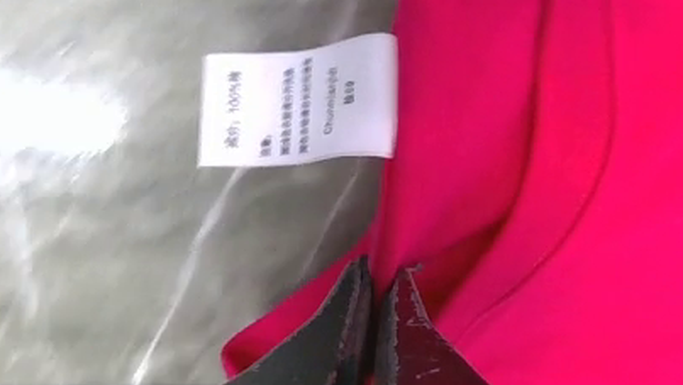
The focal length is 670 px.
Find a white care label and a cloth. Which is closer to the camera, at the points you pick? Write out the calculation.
White care label: at (307, 104), depth ≈ 16.6 cm
Cloth: at (670, 187), depth ≈ 19.8 cm
Depths: 16.6 < 19.8
Closer to the camera: white care label
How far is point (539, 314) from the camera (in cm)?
20.7
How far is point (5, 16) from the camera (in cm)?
15.0
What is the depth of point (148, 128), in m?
0.167
